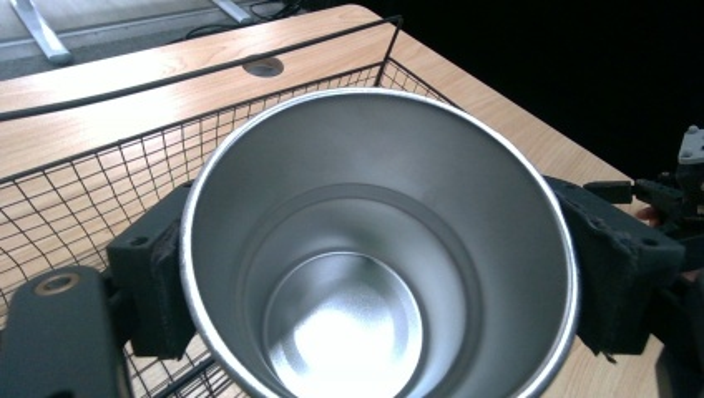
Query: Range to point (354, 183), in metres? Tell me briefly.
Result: Looking through the camera, point (354, 183) is about 0.104 metres away.
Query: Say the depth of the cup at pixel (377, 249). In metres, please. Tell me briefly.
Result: Looking through the camera, the cup at pixel (377, 249) is about 0.117 metres away.
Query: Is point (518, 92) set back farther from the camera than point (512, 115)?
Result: Yes
